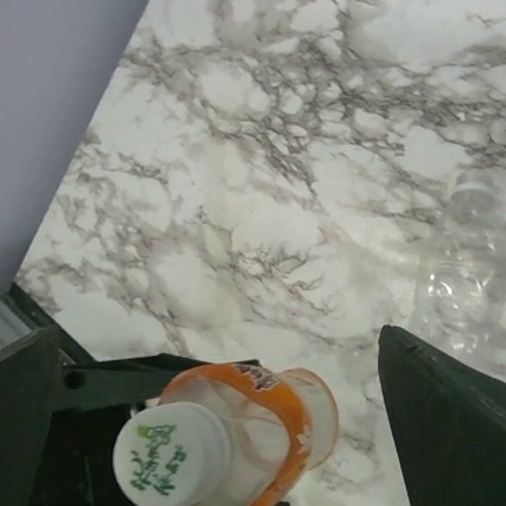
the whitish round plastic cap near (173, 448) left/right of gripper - Left
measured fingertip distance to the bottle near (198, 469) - 36 millimetres
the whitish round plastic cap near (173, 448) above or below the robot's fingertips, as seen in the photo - Below
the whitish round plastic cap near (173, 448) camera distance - 153 millimetres
